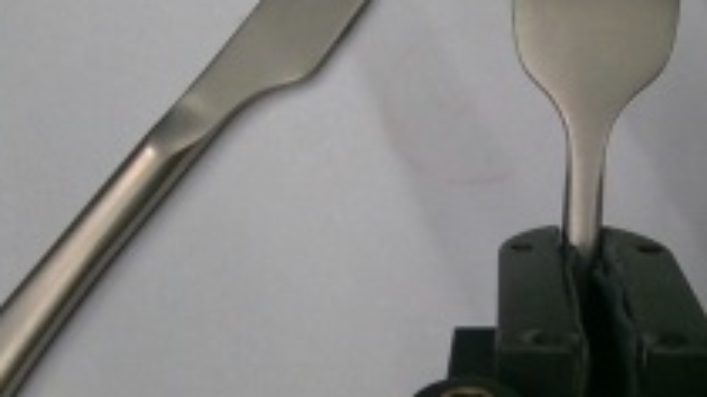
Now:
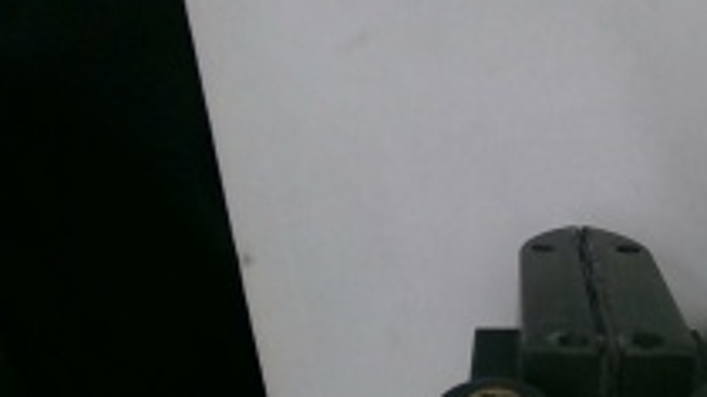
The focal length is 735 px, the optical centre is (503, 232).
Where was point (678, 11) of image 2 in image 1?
[33, 29]
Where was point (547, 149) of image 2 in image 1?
out of view
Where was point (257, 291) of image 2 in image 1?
out of view
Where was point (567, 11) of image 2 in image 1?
out of view
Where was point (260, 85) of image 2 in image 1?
out of view
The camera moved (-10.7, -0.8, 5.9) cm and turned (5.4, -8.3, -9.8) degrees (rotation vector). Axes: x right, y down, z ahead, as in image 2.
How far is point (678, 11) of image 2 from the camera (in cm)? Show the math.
Same point in image 1: (33, 29)
Lens distortion: small
With the camera's turn undone = (33, 29) rotated by (-5.4, 8.3, 9.8) degrees = (211, 53)
Parallax in x = 211 - 678 = -467 px
Pixels from centre = 211 - 503 = -292 px
Depth = (focal length * move right - pixels from centre * move ahead) / parallax = (735 * (-10.7) - (-292) * 5.9) / (-467) = (-7864.5 - (-1722.8)) / (-467) = -6141.7 / (-467) = 13.2 cm
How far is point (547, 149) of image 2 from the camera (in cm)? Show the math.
Same point in image 1: out of view, so can't triangulate
Depth by eye ~ 12.5 cm
